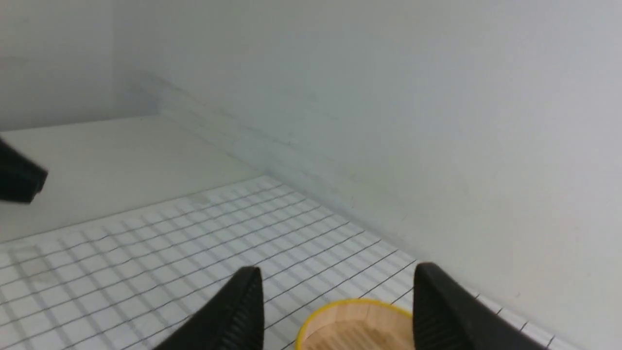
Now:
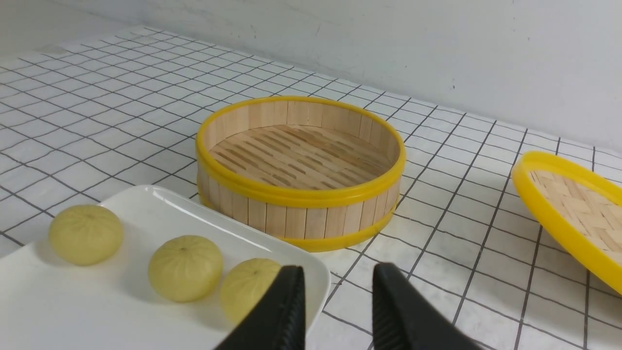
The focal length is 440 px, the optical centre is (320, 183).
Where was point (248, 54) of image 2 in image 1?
[344, 220]
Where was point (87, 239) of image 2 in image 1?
out of view
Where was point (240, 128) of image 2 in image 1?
[329, 321]
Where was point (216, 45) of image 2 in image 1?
[320, 206]
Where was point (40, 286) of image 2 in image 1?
out of view
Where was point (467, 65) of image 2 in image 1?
[532, 282]
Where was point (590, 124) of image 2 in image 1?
out of view
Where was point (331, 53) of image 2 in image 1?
[413, 238]
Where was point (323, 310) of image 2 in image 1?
out of view
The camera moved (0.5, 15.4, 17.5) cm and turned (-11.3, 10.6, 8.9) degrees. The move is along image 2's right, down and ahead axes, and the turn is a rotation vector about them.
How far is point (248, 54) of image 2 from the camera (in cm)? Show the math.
Match in image 1: (344, 220)
Lens distortion: small
Corrected for the turn = (344, 220) rotated by (11.3, -10.6, -8.9) degrees = (261, 135)
Disparity in y = 135 − 54 = 81 px
Pixels from centre = 135 − 183 = -48 px
Depth = (focal length × move down − pixels from centre × move ahead) ÷ disparity = (440 × 15.4 − (-48) × 17.5) ÷ 81 = (6776 − (-840)) ÷ 81 = 7616 ÷ 81 = 94.0 cm
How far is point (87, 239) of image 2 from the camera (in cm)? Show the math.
Match in image 1: out of view, so can't triangulate
Estimated depth ≈ 35.9 cm
